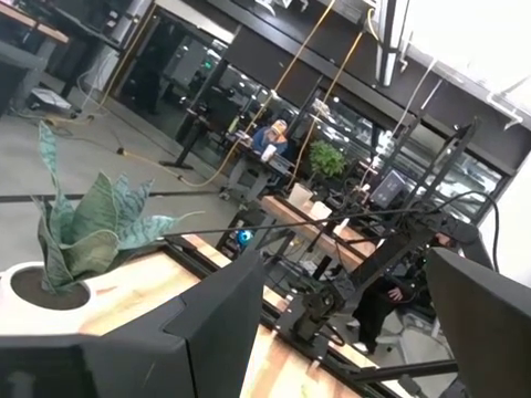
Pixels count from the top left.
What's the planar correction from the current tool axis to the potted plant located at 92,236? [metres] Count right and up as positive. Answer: -0.221, -0.091
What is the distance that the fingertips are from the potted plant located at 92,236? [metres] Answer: 0.320
